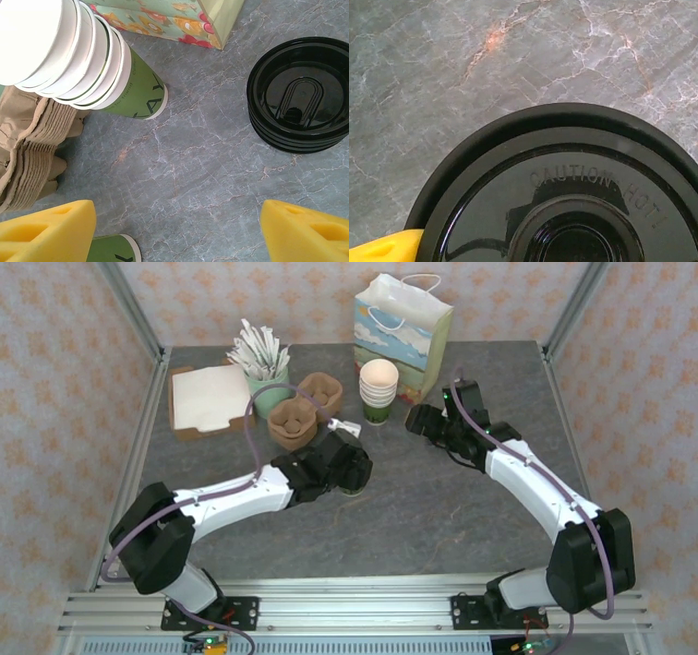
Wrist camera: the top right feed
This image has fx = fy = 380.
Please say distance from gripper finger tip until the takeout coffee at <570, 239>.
1.1 cm
